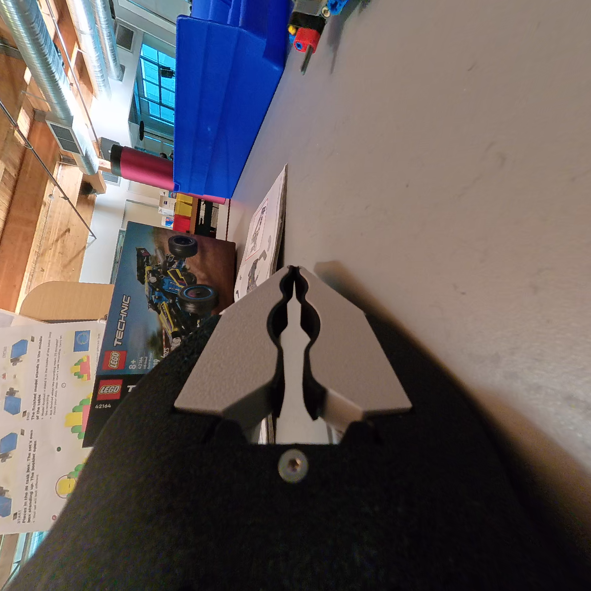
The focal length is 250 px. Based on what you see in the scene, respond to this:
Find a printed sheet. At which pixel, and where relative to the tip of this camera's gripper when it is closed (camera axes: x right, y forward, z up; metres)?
(41, 416), offset (-0.368, 0.206, -0.189)

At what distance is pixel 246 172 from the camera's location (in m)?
0.39

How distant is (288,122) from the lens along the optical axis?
0.23 m

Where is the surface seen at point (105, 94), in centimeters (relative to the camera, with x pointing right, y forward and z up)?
(-378.1, 493.2, 400.1)

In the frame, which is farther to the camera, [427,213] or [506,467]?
[427,213]

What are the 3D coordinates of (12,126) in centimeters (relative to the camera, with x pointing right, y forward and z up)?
(-391.7, 343.5, 233.9)

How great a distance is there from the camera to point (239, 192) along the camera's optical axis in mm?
414

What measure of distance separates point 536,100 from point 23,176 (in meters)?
6.25

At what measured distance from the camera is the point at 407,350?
3.23 inches

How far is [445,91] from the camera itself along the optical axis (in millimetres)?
86

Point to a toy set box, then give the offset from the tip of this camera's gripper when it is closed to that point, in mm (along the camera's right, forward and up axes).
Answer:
(169, 287), offset (-160, 163, -4)

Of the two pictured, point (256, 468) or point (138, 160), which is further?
point (138, 160)

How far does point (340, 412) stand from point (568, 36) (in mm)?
106

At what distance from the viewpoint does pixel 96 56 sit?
4.36m

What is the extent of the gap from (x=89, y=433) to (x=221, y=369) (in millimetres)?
276

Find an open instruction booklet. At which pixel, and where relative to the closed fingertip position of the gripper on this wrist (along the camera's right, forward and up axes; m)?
(265, 237), offset (-0.029, 0.085, 0.042)

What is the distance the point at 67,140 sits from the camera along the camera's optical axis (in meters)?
4.12

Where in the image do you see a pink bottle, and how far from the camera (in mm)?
(143, 166), 493 mm

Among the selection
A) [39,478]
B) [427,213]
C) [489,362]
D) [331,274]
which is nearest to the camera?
[489,362]

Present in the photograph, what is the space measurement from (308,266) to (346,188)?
0.171 feet

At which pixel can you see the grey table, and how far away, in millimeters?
(432,192), 86 millimeters

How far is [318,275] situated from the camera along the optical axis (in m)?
0.15
